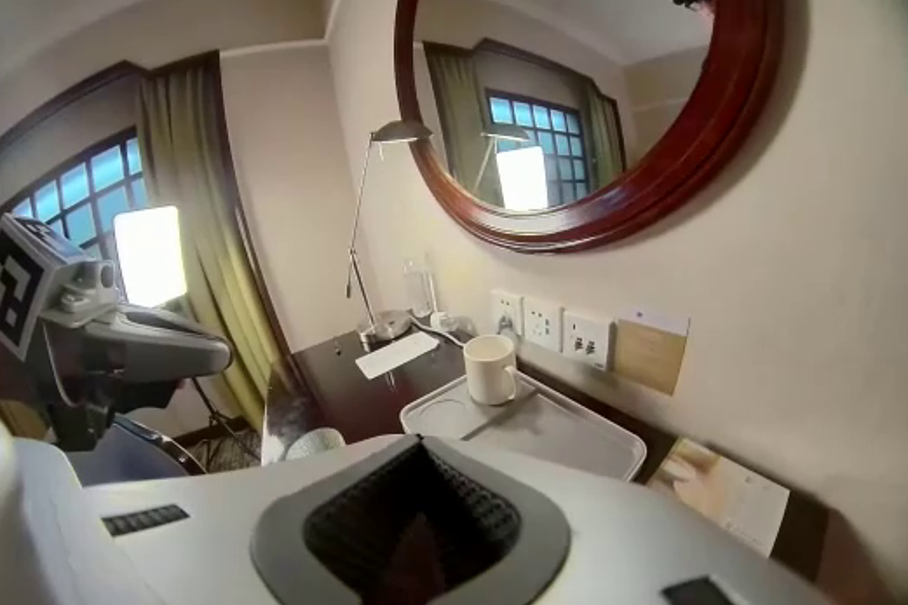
camera depth of the mug at [492, 373]:
383mm
width across the mug at [492, 373]:
79mm
depth of the white tray at [539, 422]:
355mm
